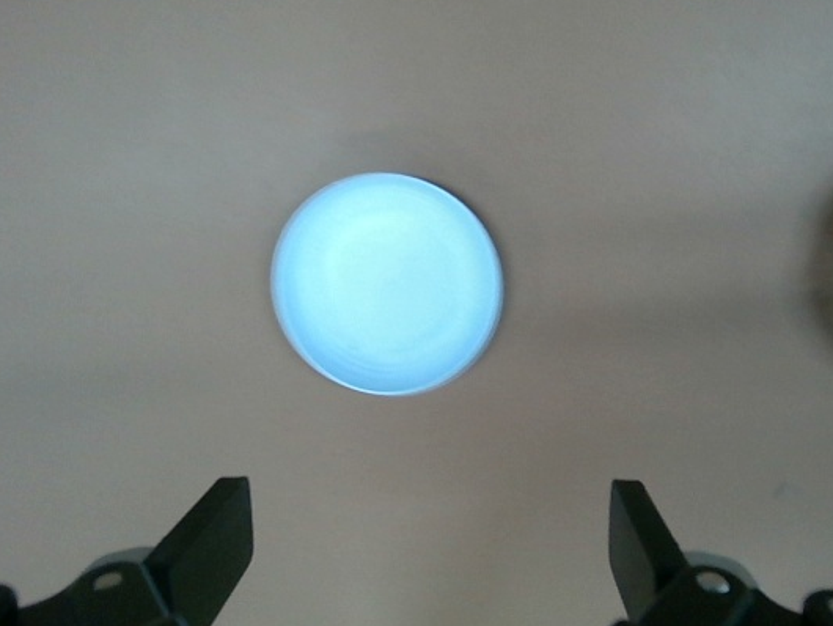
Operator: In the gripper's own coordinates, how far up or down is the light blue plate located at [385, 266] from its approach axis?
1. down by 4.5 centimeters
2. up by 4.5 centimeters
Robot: 2.
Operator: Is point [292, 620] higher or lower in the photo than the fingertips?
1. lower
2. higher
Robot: 1.
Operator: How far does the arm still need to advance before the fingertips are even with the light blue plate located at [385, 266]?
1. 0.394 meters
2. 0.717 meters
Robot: 1.
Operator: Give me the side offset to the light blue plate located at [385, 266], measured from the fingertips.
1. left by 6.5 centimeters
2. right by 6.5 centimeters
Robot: 1.
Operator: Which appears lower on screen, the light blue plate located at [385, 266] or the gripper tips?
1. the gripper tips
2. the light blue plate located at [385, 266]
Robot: 1.
